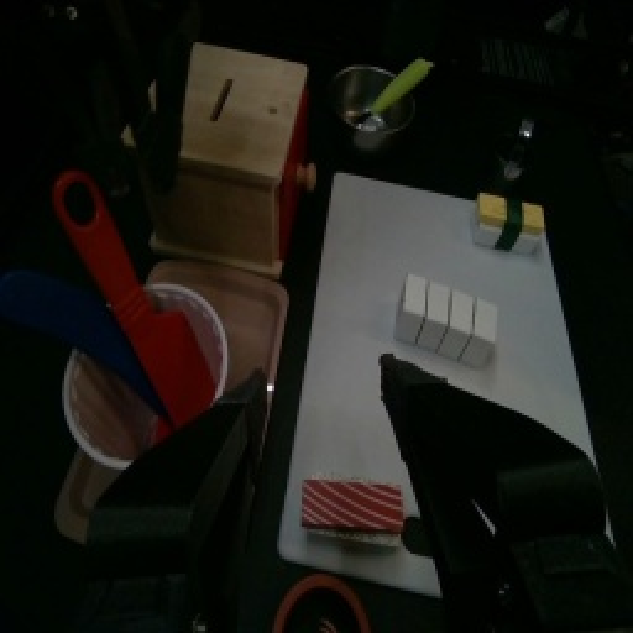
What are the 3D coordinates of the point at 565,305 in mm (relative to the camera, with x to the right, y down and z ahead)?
(284, -13, 440)

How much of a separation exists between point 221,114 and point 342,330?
19.8 centimetres

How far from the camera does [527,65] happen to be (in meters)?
0.69

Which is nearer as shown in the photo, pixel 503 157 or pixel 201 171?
pixel 201 171

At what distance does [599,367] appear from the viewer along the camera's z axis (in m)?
0.41

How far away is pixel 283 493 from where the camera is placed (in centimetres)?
32.3

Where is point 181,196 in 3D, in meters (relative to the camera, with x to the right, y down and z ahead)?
(-0.131, -0.089, 0.373)

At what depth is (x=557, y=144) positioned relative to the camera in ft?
1.91

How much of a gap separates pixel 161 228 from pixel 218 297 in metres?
0.08

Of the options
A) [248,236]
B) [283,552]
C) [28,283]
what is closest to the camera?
[28,283]

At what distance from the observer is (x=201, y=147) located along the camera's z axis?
13.69 inches

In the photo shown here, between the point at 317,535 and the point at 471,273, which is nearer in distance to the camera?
the point at 317,535

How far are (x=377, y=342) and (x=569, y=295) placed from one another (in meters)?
0.24

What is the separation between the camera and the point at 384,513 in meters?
0.28

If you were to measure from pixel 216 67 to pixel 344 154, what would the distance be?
0.19 metres

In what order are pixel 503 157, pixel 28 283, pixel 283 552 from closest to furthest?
pixel 28 283
pixel 283 552
pixel 503 157

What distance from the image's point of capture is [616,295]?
1.490ft

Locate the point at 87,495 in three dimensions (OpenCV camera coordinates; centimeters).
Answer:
(-18.2, 10.5, 30.5)

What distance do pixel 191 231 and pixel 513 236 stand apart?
0.36 m

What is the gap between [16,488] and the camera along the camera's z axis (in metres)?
0.31

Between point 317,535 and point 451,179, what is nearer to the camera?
point 317,535

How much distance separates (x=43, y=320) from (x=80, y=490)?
0.16 metres

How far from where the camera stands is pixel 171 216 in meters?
0.39
